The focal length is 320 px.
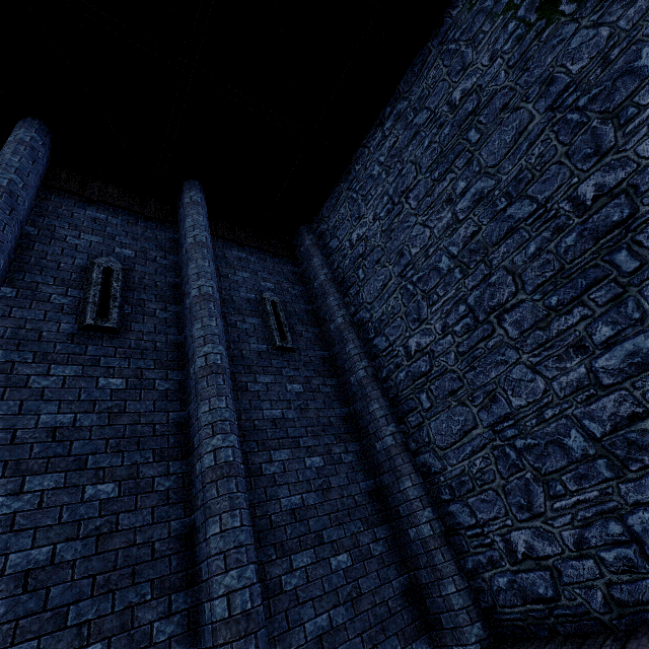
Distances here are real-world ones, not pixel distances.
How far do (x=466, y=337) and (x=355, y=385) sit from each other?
260 cm

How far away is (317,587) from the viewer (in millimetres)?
4555

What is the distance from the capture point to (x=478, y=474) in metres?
5.09

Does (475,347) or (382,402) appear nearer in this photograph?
(475,347)

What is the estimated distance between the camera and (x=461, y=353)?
18.3ft

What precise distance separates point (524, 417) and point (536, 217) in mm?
2985

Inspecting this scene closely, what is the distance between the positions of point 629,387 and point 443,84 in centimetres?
649

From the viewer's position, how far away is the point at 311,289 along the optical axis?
9016mm

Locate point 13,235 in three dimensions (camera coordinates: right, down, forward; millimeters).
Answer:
(-4785, -1366, 4996)

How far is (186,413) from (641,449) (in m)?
5.95

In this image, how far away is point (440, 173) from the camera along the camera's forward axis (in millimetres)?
6461

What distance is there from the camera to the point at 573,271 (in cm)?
445

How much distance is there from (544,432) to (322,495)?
11.5ft

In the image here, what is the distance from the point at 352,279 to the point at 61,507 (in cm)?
666

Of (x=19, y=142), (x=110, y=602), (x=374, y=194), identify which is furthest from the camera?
(x=374, y=194)

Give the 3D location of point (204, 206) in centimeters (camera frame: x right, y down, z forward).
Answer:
(-285, -280, 770)

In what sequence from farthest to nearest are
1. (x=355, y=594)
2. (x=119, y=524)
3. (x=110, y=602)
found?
(x=355, y=594), (x=119, y=524), (x=110, y=602)

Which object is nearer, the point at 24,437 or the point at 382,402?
the point at 24,437

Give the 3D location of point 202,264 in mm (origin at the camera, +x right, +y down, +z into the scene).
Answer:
(-2354, -1162, 6250)

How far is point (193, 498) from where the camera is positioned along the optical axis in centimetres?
431

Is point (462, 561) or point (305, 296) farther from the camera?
point (305, 296)

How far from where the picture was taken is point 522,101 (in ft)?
17.5

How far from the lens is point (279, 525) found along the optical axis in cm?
480
